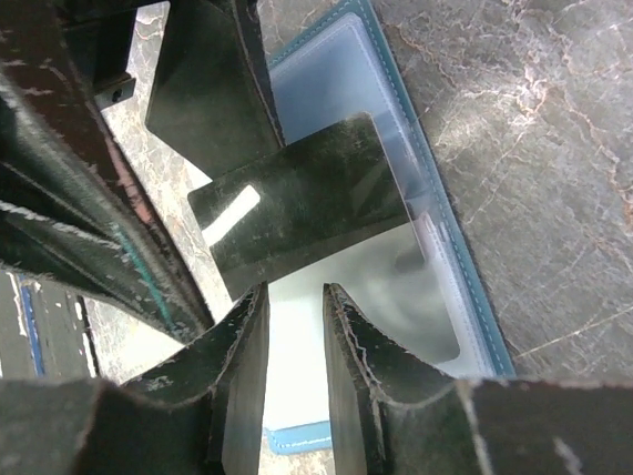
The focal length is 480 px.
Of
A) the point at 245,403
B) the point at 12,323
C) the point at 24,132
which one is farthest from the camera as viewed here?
the point at 12,323

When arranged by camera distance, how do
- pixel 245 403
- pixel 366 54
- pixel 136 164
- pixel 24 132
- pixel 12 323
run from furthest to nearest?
pixel 12 323 → pixel 136 164 → pixel 366 54 → pixel 24 132 → pixel 245 403

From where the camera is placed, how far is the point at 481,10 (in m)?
0.161

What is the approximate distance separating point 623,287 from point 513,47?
3.16 inches

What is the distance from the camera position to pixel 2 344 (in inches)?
13.65

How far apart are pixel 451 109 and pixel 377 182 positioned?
37 millimetres

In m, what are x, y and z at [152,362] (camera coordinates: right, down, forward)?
(-0.088, 0.066, 0.251)

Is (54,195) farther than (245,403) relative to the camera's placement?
Yes

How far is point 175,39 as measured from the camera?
0.165m

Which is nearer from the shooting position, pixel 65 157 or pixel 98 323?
pixel 65 157

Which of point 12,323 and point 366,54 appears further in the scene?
point 12,323

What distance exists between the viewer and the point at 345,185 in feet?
0.534

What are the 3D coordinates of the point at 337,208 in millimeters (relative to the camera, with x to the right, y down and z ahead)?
(7, -10, 165)

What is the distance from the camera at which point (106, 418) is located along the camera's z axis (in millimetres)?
34

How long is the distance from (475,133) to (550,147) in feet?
0.078

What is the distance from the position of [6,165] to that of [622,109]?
0.551 feet

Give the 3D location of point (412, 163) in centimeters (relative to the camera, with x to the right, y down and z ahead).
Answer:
(3.3, -2.6, 16.9)

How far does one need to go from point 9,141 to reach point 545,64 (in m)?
0.153

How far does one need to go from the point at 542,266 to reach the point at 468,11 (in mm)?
88

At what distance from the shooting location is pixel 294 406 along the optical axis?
0.628 feet

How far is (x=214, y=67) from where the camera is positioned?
0.164 m

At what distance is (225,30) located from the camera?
6.12 inches

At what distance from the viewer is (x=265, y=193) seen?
17.6 centimetres
